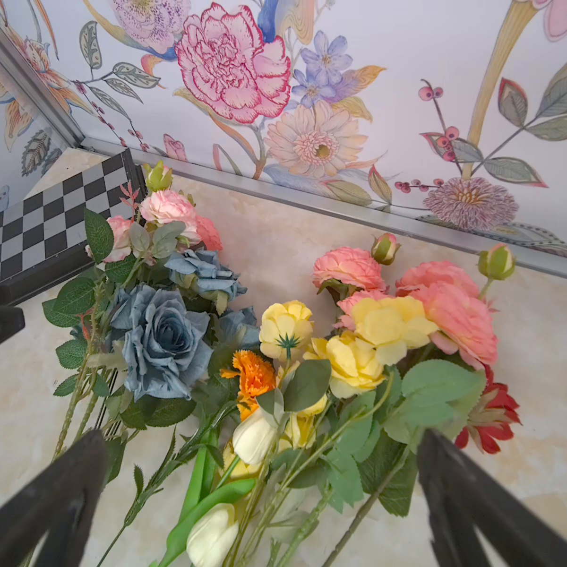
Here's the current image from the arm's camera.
Tell me whether the red bloom seen at <493, 414> sits left of the fingers. (Y/N)
Answer: N
Give me the depth of the red bloom seen at <493, 414>. Reply in plain English.
Answer: Roughly 25.2 cm from the viewpoint.
